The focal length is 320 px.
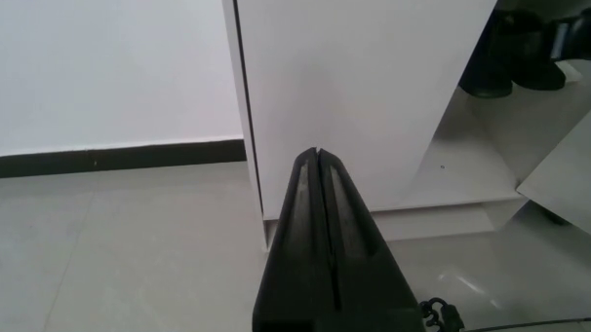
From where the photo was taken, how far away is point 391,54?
28.0 cm

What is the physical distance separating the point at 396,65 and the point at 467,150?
0.32 meters

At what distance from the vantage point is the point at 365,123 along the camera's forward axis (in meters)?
0.34

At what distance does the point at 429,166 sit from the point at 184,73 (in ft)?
1.40

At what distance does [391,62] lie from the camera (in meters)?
0.28

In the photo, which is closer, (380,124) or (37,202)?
(380,124)

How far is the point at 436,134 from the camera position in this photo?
0.55 metres

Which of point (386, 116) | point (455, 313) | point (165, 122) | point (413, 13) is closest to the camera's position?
point (413, 13)

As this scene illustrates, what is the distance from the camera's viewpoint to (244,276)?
527 millimetres

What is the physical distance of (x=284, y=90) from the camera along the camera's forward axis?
29.4cm

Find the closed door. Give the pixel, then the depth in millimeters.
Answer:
[361, 82], 298 millimeters

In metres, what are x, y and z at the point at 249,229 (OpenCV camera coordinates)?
(-0.085, 0.116, 0.580)

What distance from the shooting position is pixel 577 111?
0.39 metres

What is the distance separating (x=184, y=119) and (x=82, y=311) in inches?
14.00

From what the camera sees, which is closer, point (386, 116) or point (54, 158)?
point (386, 116)

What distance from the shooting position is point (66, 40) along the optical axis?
0.46 m

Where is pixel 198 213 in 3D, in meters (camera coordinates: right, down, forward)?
(-0.183, 0.090, 0.594)

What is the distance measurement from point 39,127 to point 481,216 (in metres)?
0.83
